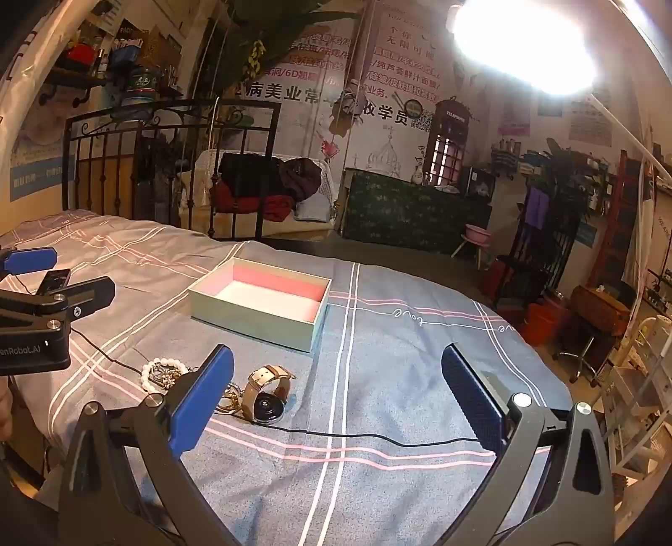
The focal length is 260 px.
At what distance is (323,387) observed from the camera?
28.8cm

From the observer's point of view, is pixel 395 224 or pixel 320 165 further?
pixel 395 224

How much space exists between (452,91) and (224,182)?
3.052 m

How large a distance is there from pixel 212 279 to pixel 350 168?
8.294 feet

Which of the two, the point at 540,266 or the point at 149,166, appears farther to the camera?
the point at 540,266

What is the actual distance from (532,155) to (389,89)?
5.988ft

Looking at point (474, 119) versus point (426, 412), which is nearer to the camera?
point (426, 412)

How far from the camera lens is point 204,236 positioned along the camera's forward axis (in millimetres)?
729

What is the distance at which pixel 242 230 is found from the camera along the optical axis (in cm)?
157.5

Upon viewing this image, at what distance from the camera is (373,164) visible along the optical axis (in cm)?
282.7

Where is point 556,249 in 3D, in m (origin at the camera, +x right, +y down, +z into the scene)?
(2.199, -0.215, 1.853)

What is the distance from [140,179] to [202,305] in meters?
1.557

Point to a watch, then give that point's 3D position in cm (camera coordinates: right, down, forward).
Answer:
(269,397), at (-7.0, 13.5, 24.7)

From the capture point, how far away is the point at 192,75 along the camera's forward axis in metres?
1.744

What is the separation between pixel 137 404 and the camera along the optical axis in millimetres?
181

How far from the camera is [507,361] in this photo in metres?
0.373

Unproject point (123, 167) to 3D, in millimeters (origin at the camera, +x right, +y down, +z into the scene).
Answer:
(-1041, -508, 876)

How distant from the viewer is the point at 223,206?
5.056 ft
